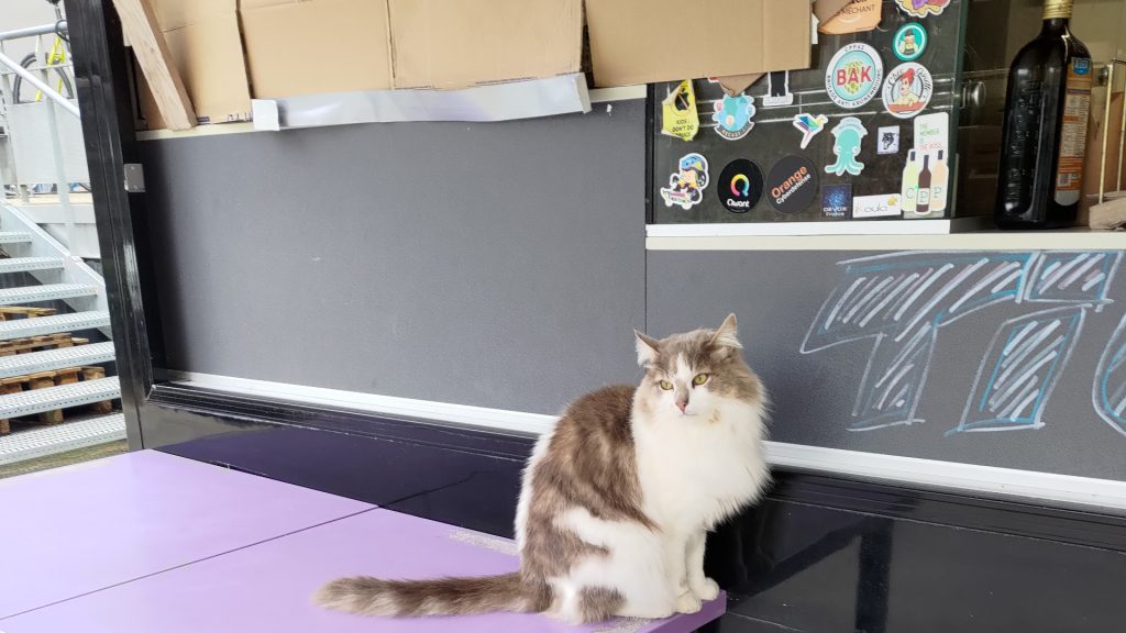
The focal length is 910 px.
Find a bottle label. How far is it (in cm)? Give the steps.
Position in the image: (1073, 132)
Edge pixels: (1067, 204), (1081, 57)
Size in the image = sqrt((1081 - 1067)**2 + (204 - 57)**2) = 148 px
Physical size ~ 18.7 cm
Depth = focal length * physical size / size in the image = 910 * 18.7 / 148 = 115.0 cm
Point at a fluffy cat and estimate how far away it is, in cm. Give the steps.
Position in the image: (618, 497)
Edge pixels: (352, 612), (763, 389)
Size in the image = sqrt((763 - 352)**2 + (612 - 389)**2) = 468 px
Physical size ~ 61.3 cm
Depth = focal length * physical size / size in the image = 910 * 61.3 / 468 = 119.2 cm
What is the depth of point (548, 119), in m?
1.430
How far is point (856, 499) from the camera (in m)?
1.207
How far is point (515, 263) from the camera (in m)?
1.512
